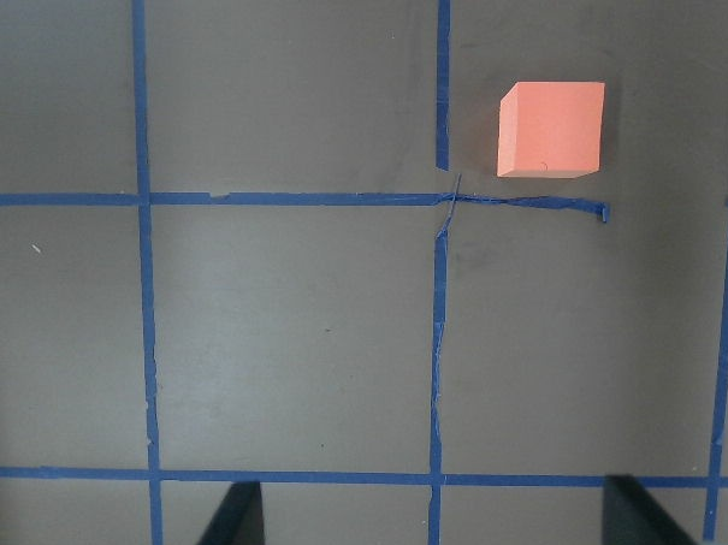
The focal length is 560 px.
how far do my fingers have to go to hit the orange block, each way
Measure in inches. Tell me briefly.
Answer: Estimate: 4.0 inches right, 5.7 inches up and 9.7 inches forward.
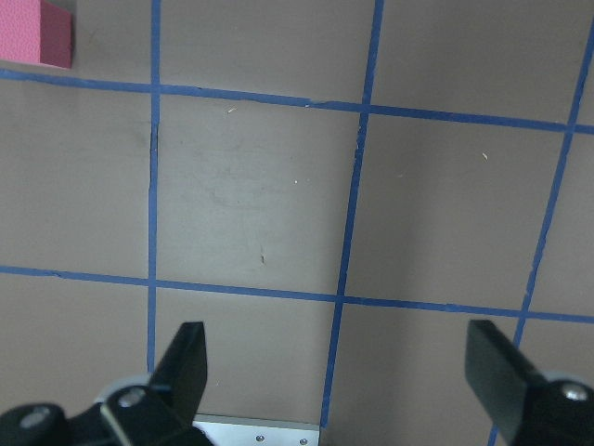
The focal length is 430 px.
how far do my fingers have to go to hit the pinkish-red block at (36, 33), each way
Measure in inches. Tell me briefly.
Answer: Estimate: 11.0 inches left, 6.4 inches up and 11.6 inches forward.
